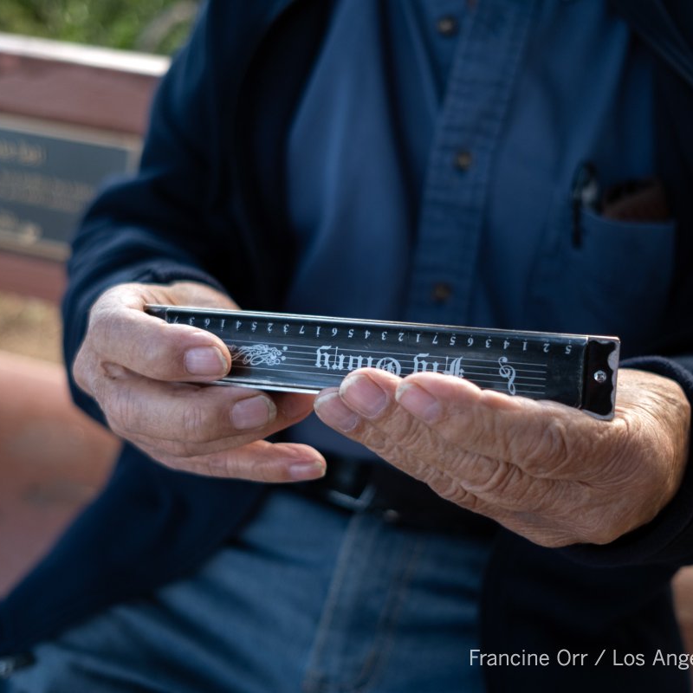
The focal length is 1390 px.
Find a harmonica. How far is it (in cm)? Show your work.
Location: (408, 354)
Opposite edges: (146, 308), (616, 371)
Apparent size = √((616 - 146)² + (371 - 308)²) = 474 px
True size ≈ 17.3 cm
Distance = focal length · true size / apparent size = 1390 · 17.3 / 474 = 50.7 cm
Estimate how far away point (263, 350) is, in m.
0.52
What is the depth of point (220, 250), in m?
0.70
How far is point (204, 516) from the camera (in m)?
0.65
